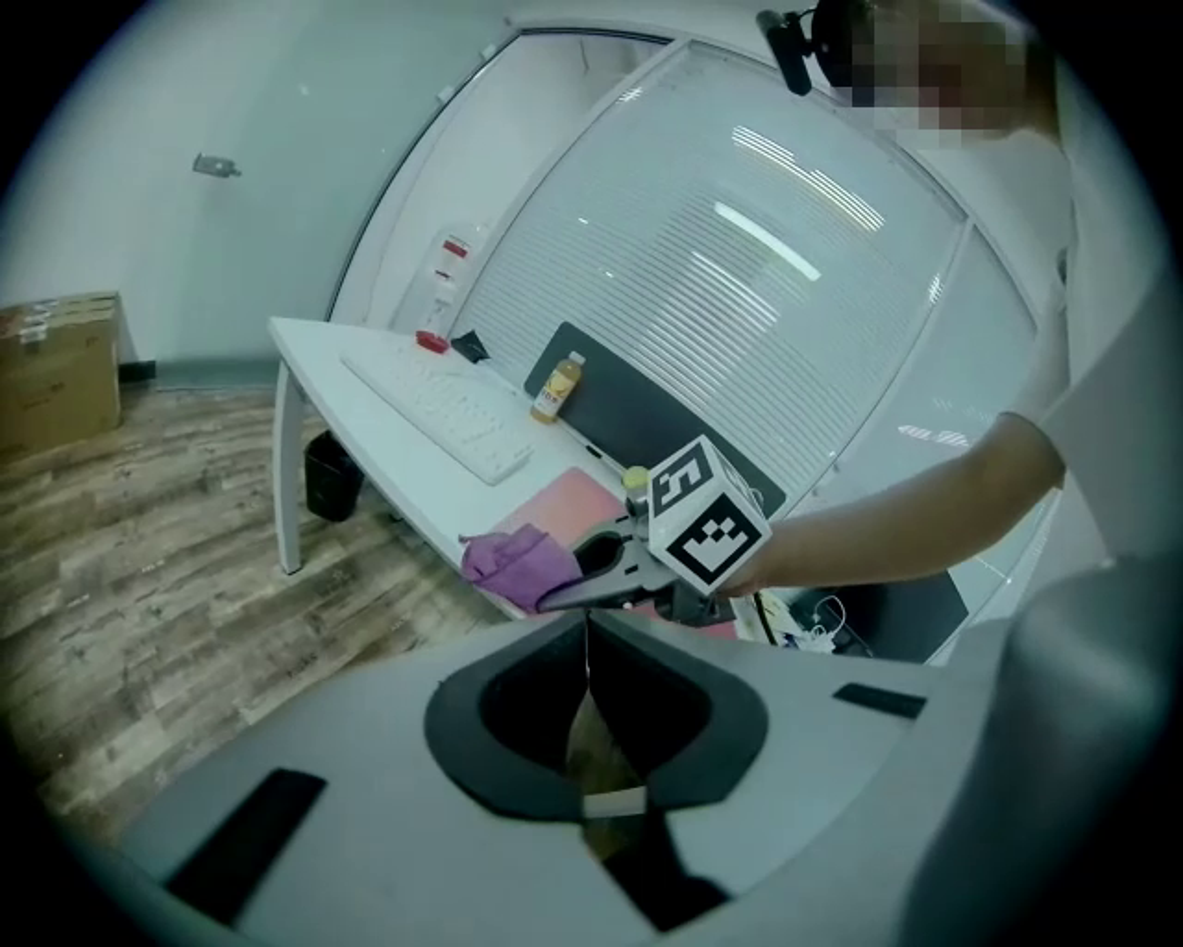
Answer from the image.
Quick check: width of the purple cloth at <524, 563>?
around 6.6 centimeters
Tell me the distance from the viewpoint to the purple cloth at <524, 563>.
around 22.3 centimeters
